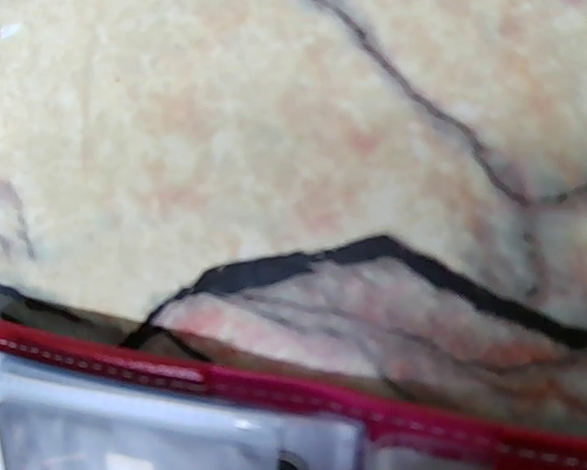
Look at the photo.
How far from the camera would you say point (x=88, y=3) is? Measure in metres. Roughly is fine. Answer in a sentence.
Point (x=88, y=3) sits 0.09 metres from the camera.

Work out how far point (x=428, y=218) is from point (x=88, y=3). Measure in metres. Roughly is fine. Answer in a sentence.
The estimated distance from point (x=88, y=3) to point (x=428, y=218) is 0.07 metres.

What's the distance between point (x=354, y=415) and point (x=297, y=152)? Measure in metres. Roughly is fine. Answer in a sentence.
The distance separating point (x=354, y=415) and point (x=297, y=152) is roughly 0.04 metres.

For the log: distance between point (x=489, y=407) and point (x=513, y=16)? Measure in metres. Roughly is fine. Answer in a sentence.
The 3D distance between point (x=489, y=407) and point (x=513, y=16) comes to 0.05 metres.

Tell me how far into the scene point (x=428, y=218) sits, measured from the camera. Measure in metres. Roughly is fine. Answer in a sentence.
Relative to the camera, point (x=428, y=218) sits at a depth of 0.07 metres.

Distance of point (x=297, y=152) from the lens? Measure in metres. Roughly is fine. Answer in a sentence.
The distance from the camera to point (x=297, y=152) is 0.08 metres.

